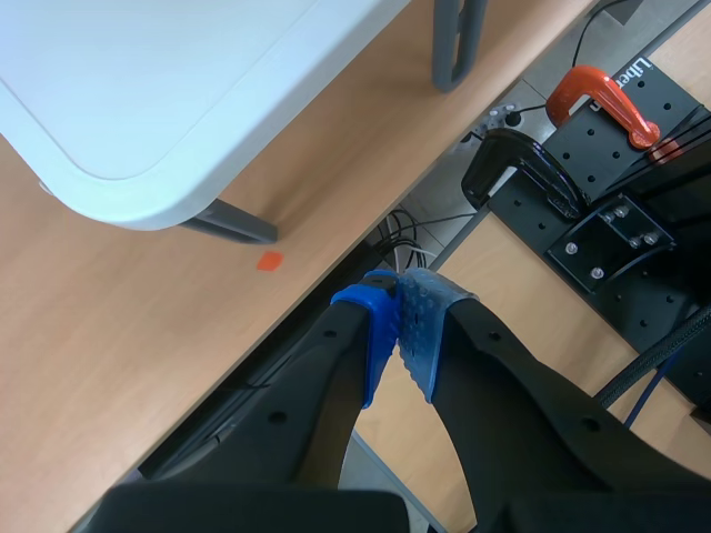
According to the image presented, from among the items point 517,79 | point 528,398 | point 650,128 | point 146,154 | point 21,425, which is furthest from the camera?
point 21,425

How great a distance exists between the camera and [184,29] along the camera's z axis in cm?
22.1

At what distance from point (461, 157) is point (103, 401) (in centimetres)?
89.6

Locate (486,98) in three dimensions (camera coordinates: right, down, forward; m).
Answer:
(0.125, -0.175, 0.429)

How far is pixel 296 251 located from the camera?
0.446 meters

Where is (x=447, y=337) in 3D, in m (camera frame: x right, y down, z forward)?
(0.021, 0.015, 0.104)

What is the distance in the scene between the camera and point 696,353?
370 mm

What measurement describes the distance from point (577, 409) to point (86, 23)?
28.0 cm

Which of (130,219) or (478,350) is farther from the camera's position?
(130,219)

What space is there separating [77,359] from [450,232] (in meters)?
0.801

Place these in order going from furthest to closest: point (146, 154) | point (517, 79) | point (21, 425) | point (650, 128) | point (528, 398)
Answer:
point (21, 425)
point (517, 79)
point (650, 128)
point (146, 154)
point (528, 398)

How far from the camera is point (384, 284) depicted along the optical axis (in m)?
0.123

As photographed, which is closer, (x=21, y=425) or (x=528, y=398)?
(x=528, y=398)

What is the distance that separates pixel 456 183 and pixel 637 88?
672 mm

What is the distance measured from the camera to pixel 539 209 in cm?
39.0

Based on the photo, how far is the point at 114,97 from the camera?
22.2cm

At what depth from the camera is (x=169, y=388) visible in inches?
18.02

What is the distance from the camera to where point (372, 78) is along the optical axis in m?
0.442

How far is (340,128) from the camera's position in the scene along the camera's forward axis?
445mm

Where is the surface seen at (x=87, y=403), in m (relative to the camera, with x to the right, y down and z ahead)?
(-0.295, 0.139, 0.468)

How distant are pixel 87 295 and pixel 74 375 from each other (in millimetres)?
88

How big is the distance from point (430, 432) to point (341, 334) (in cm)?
34.7

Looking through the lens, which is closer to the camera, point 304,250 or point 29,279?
point 304,250
